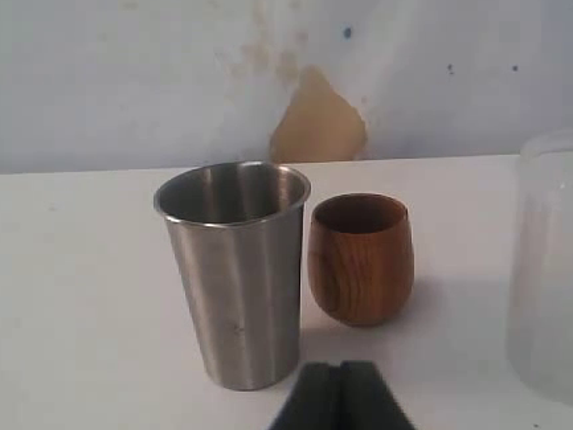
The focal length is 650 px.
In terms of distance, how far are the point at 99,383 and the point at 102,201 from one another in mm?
290

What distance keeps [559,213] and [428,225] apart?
0.895ft

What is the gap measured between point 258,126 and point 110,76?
0.17 meters

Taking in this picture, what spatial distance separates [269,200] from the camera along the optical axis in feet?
1.34

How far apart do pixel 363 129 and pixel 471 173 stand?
134 millimetres

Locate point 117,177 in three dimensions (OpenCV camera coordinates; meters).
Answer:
(-0.187, -0.041, 0.737)

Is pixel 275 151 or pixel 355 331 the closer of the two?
pixel 355 331

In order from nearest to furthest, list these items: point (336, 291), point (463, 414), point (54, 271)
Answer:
point (463, 414)
point (336, 291)
point (54, 271)

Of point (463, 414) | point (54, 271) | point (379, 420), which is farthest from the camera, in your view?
point (54, 271)

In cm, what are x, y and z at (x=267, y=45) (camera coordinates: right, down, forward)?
(-1.9, -17.9, 69.5)

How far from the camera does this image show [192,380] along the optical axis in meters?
0.42

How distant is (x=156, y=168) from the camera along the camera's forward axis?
774 mm

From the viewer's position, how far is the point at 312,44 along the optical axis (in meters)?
0.69

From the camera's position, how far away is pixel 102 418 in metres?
0.40

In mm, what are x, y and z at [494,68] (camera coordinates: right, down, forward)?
(227, -160, 703)

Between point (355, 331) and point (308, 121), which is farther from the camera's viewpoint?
point (308, 121)

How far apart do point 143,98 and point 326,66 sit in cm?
20.3

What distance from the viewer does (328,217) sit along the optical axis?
1.516ft

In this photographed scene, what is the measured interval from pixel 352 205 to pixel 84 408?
0.717 ft

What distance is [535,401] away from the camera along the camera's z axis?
38.1 centimetres

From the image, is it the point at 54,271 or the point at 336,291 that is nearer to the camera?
the point at 336,291

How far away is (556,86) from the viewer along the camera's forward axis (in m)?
0.71

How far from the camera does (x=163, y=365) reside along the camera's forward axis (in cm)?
43.6
